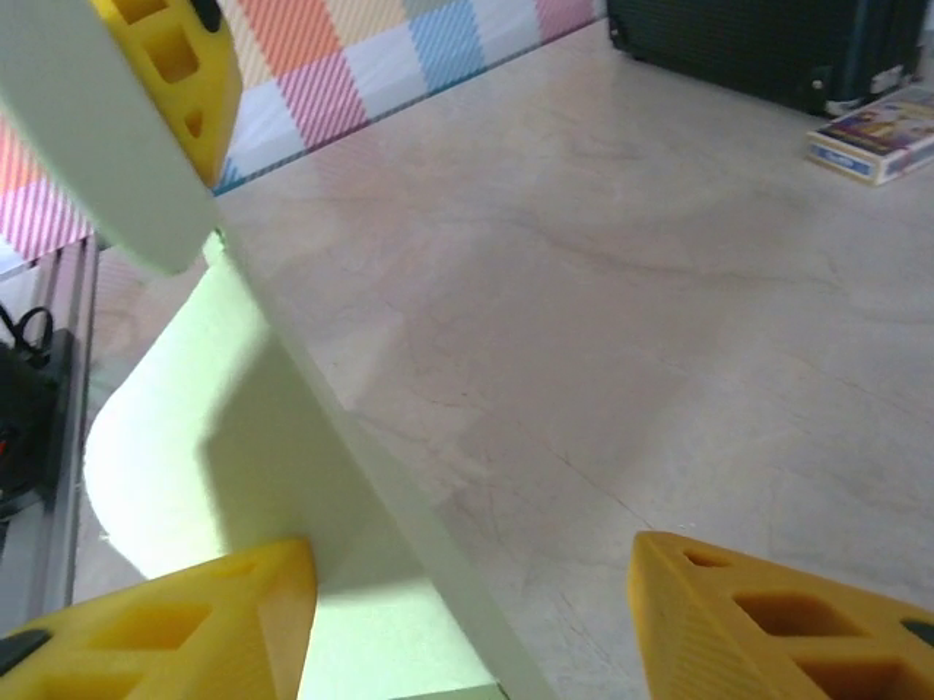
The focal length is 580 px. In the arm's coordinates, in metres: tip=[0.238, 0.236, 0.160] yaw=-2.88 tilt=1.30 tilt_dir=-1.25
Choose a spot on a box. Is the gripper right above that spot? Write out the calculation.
Box: at (365, 481)
Where the gripper would land: below the image
Gap right in the image ~ -0.012 m
Gap up in the image ~ 0.007 m
Image right, in the arm's axes = (cos(yaw), sin(yaw)) = (cos(-2.88), sin(-2.88)) = (-0.966, -0.259)
Image up, in the arm's axes = (-sin(yaw), cos(yaw)) = (0.259, -0.966)
Move = gap right * image right + gap up * image up = -0.012 * (-0.966, -0.259) + 0.007 * (0.259, -0.966) = (0.013, -0.004) m
New position = tip + move = (0.238, 0.236) + (0.013, -0.004) = (0.251, 0.232) m
Distance to move = sqrt(0.013**2 + (-0.004)**2) = 0.014 m
Lined up (within 0.02 m)? 0.014 < 0.02, so yes
